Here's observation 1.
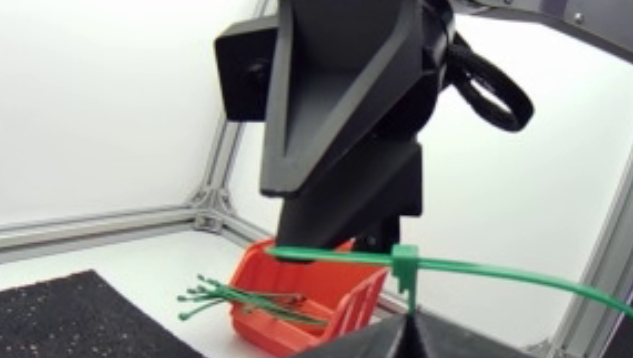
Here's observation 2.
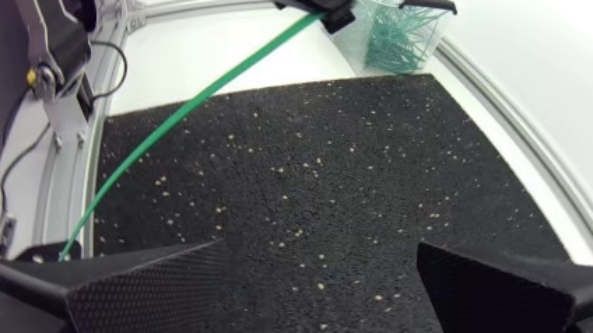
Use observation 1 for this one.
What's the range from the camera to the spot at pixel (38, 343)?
18.1 inches.
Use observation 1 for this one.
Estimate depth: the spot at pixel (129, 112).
30.8 inches.
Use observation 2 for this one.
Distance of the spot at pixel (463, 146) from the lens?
17.5 inches.
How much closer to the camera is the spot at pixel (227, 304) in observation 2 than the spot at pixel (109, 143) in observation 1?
19.2 inches.
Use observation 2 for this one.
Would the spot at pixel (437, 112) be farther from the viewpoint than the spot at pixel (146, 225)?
Yes.
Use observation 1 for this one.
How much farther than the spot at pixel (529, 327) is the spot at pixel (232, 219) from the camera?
8.9 inches.
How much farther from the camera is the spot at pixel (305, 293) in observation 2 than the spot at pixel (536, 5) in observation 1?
1.9 inches.
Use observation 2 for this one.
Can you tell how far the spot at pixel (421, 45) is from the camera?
20.2 inches.
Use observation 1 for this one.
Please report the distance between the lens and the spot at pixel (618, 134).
26.7 inches.
